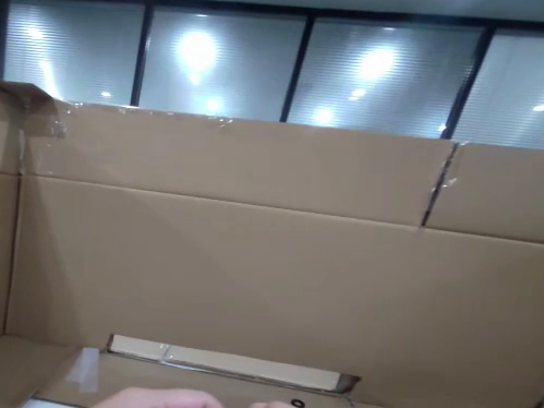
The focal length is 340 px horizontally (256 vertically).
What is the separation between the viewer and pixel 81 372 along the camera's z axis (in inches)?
19.88

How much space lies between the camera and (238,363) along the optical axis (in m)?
0.697

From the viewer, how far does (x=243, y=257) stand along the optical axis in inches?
24.66

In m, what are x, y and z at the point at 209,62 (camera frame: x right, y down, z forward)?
(-0.594, -1.603, 3.354)

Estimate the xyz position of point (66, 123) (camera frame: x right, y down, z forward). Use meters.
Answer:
(-0.368, -0.194, 0.599)

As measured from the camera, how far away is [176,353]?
668 mm

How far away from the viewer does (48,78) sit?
2.979 meters

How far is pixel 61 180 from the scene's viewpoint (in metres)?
0.591

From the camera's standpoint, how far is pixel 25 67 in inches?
102.18

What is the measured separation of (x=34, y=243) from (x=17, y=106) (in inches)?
12.86

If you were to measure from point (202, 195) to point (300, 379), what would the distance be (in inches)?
21.68

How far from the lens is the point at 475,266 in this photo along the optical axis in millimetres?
671

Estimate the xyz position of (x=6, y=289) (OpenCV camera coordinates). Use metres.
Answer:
(-0.540, 0.223, 0.574)

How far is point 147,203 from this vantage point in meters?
0.607

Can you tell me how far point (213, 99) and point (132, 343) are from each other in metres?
4.366
